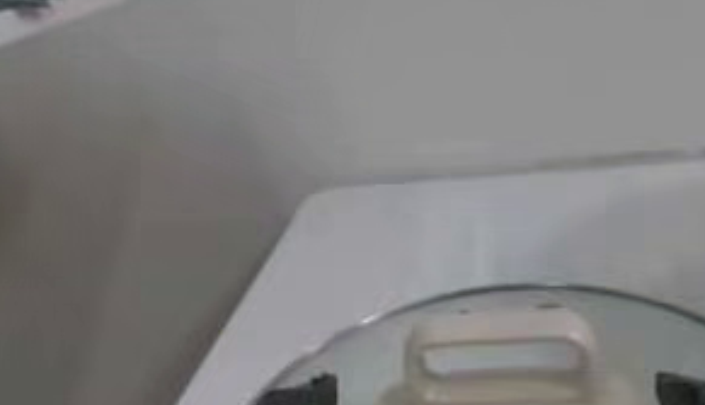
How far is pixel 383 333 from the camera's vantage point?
0.478 m

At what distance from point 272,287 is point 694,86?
37.6 cm

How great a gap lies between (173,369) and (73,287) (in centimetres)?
12.8

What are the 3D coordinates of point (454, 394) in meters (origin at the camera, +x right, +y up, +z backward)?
(0.047, -0.087, -0.358)

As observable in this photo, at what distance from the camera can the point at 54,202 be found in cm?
79.8

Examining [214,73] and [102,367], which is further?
[102,367]

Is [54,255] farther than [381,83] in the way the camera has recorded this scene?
Yes

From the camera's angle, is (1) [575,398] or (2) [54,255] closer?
(1) [575,398]

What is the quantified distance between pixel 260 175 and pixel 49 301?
0.270 metres

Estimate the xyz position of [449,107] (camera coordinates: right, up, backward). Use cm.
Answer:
(8.5, 8.1, -68.1)

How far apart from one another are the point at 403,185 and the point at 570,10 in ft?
0.669

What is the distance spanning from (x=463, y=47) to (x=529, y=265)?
217 mm

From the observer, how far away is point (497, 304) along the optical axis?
18.65 inches

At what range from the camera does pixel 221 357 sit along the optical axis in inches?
19.43

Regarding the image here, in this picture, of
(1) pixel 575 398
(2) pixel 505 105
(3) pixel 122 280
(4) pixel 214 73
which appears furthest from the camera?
(3) pixel 122 280

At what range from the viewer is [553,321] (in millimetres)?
340

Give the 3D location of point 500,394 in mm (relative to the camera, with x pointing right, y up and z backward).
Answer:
(67, -86, -352)

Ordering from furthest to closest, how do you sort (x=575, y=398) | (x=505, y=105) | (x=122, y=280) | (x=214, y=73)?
(x=122, y=280), (x=214, y=73), (x=505, y=105), (x=575, y=398)

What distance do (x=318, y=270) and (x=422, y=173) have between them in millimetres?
175

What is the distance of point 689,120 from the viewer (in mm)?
639

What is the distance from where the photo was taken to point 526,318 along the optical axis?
0.345 meters

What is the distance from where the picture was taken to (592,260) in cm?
52.1

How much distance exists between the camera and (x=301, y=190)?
0.741m
